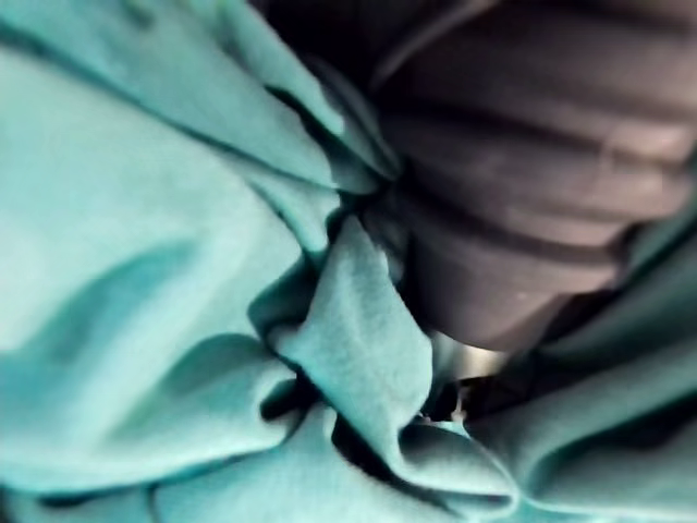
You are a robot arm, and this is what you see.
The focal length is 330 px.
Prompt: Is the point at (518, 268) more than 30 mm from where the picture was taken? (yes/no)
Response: yes

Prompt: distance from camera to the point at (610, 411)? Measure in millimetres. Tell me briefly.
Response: The point at (610, 411) has a depth from the camera of 77 mm.

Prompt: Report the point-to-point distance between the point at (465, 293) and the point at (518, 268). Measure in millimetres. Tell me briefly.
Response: Measured in 3D, the distance from the point at (465, 293) to the point at (518, 268) is 12 mm.

